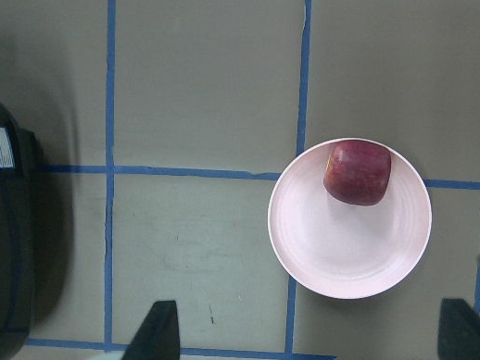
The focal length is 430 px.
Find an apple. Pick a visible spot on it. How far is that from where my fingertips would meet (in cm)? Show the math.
Where the fingertips would meet: pixel (307, 311), depth ≈ 15.9 cm
Apple: pixel (358, 167), depth ≈ 46.5 cm
Ahead = object depth − fingertip depth = 46.5 − 15.9 = 30.6 cm
Right of the fingertips ≈ 7.6 cm
Down from the fingertips ≈ -8.1 cm
Straight-line distance = √(ahead² + right² + down²) = √(30.6² + 7.6² + (-8.1)²) = 32.6 cm
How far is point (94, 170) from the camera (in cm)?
55.4
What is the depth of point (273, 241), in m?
0.528
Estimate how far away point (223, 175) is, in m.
0.551
